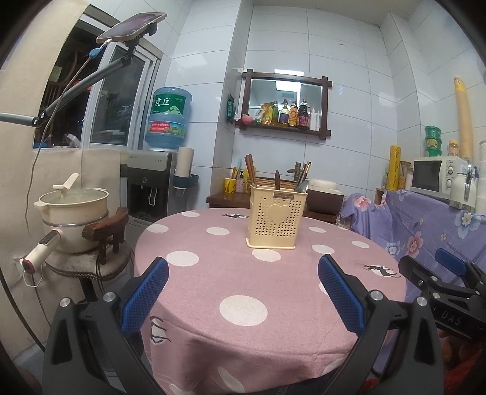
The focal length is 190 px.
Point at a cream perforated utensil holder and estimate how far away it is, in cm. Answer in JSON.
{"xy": [275, 211], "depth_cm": 45.8}
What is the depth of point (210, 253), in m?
0.411
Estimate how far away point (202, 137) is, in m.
1.151
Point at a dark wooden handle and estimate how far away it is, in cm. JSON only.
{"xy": [114, 225], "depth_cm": 44.8}
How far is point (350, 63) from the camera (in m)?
1.144
